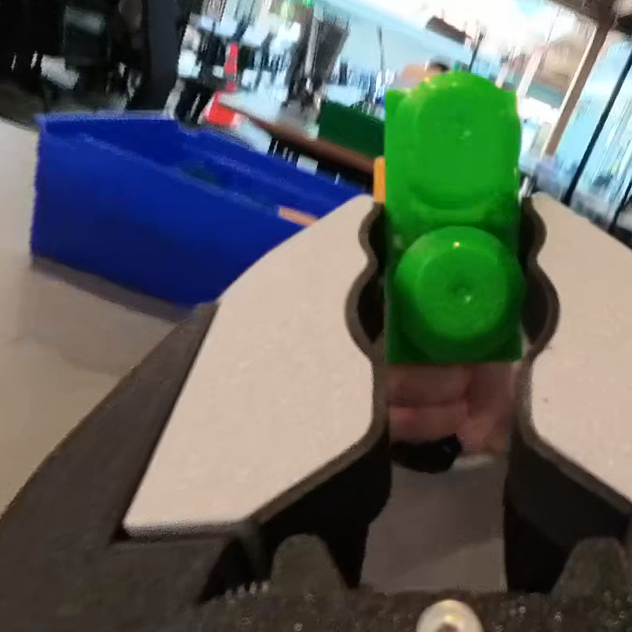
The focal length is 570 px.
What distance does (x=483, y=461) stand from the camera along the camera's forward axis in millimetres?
412

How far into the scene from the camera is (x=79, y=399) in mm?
361

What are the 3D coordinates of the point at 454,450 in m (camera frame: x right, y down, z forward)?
(0.074, 0.067, 0.292)

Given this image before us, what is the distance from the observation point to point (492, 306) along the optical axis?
11.0 cm

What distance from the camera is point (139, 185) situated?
44.8 centimetres

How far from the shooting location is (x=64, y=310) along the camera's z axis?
17.26 inches

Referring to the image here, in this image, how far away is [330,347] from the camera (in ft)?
0.29

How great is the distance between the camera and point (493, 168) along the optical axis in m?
0.11

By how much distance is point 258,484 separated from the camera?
0.07 m

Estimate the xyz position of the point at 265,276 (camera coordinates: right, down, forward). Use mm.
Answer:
(-7, -8, 104)

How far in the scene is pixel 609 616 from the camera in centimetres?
4.9
